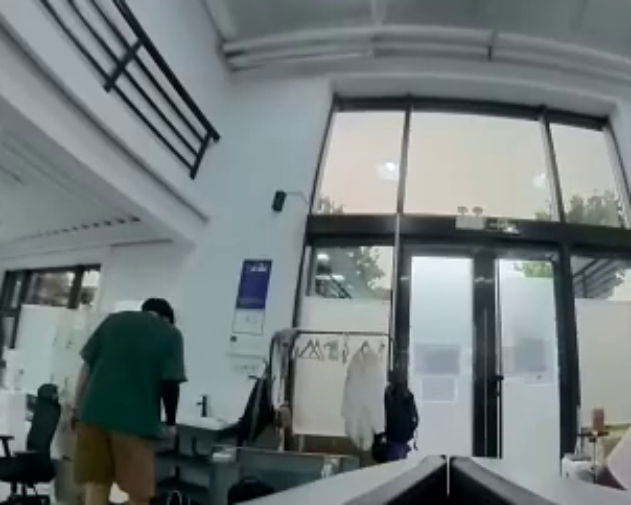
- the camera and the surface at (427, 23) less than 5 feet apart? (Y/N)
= N
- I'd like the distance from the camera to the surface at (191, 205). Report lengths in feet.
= 10.7
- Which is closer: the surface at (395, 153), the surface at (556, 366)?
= surface at (556, 366)
